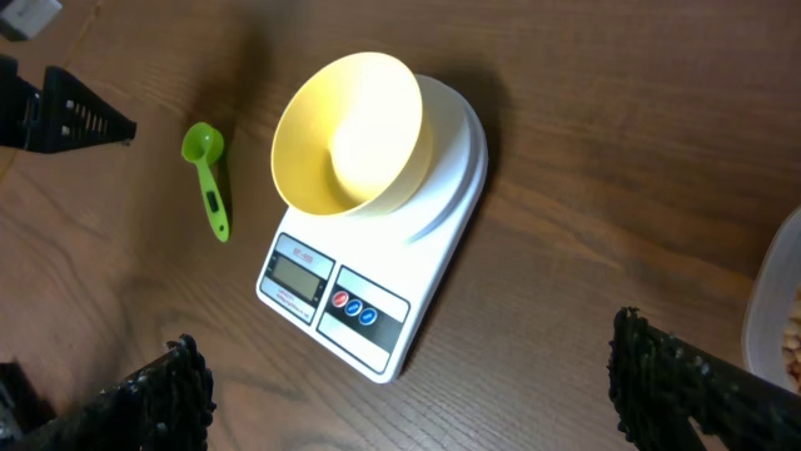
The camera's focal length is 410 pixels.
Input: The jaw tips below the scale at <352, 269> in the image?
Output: Yes.
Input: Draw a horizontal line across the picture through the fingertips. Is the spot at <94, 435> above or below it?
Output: In the picture, the spot at <94, 435> is below the fingertips.
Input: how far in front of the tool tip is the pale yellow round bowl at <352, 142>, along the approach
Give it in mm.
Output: 240 mm.
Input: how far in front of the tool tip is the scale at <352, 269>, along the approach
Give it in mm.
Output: 193 mm.
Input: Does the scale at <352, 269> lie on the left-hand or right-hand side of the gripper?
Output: I'd say left.
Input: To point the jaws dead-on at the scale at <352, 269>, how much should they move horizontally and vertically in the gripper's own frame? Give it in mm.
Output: The sideways and vertical offset from the gripper's axis to the scale at <352, 269> is 35 mm left and 88 mm down.
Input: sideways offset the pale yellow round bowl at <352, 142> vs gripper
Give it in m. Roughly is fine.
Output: For the pale yellow round bowl at <352, 142>: 0.04 m left.
